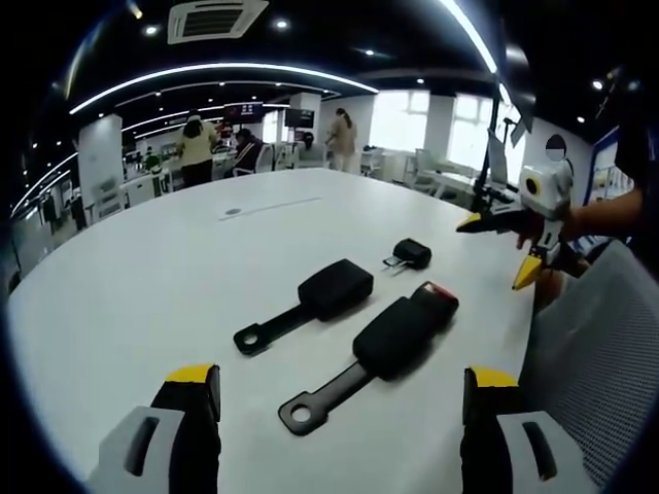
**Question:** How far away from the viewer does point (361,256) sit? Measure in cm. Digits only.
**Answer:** 33.2

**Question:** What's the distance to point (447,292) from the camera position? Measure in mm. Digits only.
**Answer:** 220

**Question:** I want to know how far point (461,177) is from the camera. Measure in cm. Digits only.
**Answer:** 193.7

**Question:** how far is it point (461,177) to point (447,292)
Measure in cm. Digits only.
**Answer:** 229.5

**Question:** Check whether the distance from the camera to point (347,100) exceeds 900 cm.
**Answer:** no

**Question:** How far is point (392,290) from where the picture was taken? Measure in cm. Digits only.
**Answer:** 26.8

